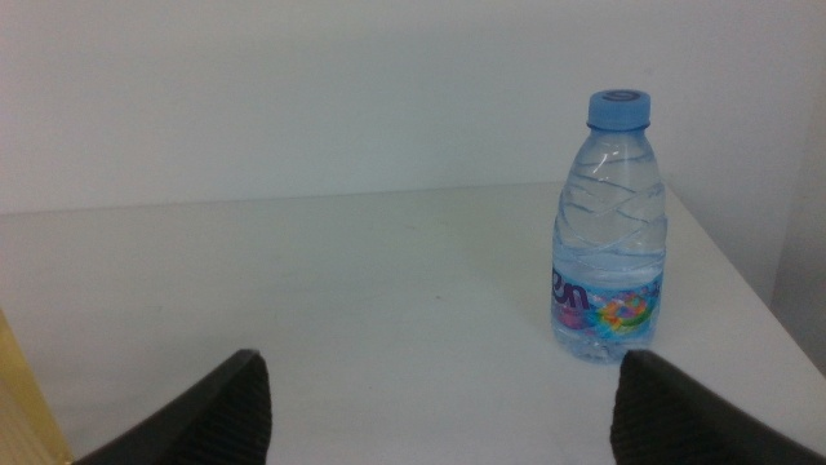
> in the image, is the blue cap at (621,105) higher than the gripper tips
yes
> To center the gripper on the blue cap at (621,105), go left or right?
right
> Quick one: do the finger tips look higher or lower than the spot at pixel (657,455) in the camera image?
higher
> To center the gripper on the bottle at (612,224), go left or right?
right
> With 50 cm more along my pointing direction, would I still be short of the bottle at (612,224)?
no
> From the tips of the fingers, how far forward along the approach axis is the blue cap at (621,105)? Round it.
22 cm
